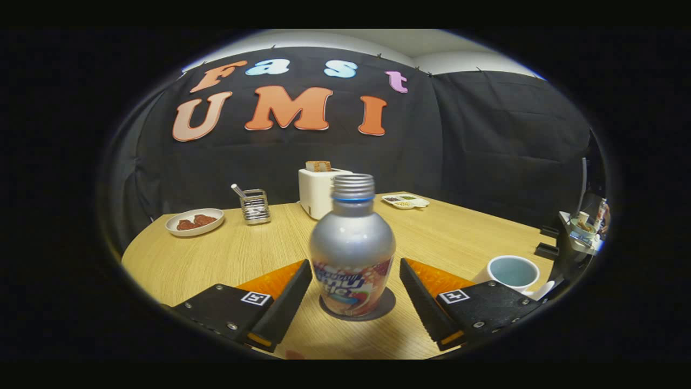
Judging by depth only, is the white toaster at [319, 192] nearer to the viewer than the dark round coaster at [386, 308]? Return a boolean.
False
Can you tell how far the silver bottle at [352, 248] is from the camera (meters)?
0.113 meters.
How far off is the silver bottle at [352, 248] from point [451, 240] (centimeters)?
30.7 centimeters.
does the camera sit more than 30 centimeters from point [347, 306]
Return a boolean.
False
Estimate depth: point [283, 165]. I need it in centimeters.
58.3 centimeters.
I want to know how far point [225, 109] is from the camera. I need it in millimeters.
450 millimeters.
